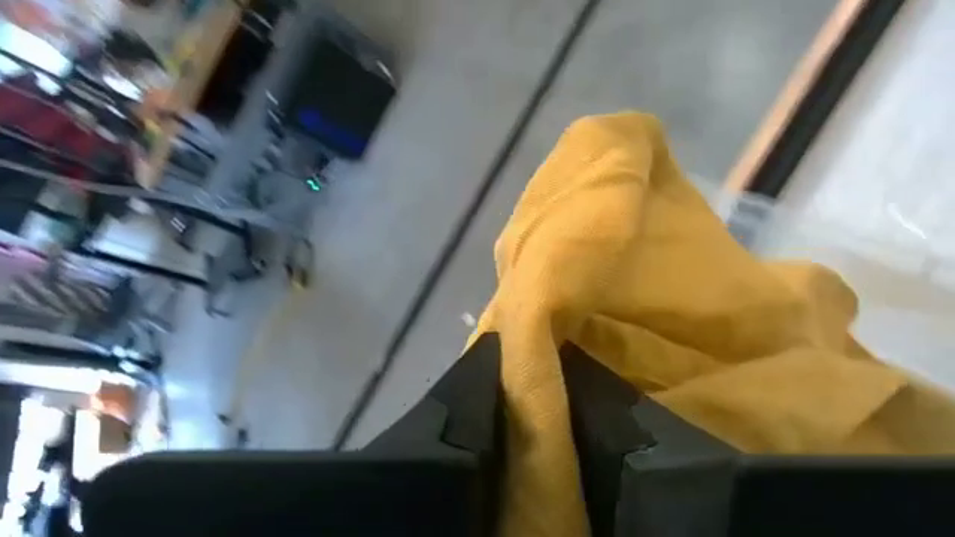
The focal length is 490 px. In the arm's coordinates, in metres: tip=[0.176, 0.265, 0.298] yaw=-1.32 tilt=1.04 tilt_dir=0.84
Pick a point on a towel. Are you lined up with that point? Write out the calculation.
Towel: at (631, 281)
Going straight down, the gripper lands at: (825, 454)
Offset right in the image ≈ 0.019 m, ignoring height (the point only appears left of the landing spot because of the viewpoint)
Offset up in the image ≈ 0.020 m
Image right, in the arm's axes = (cos(yaw), sin(yaw)) = (cos(-1.32), sin(-1.32)) = (0.248, -0.969)
Image up, in the arm's axes = (-sin(yaw), cos(yaw)) = (0.969, 0.248)
Move = offset right × image right + offset up × image up = 0.019 × (0.248, -0.969) + 0.020 × (0.969, 0.248) = (0.024, -0.013) m
New position = tip + move = (0.176, 0.265) + (0.024, -0.013) = (0.200, 0.252) m
Length of the move = √(0.024² + (-0.013)²) = 0.027 m
Lined up (within 0.02 m)? 0.027 ≥ 0.02, so no
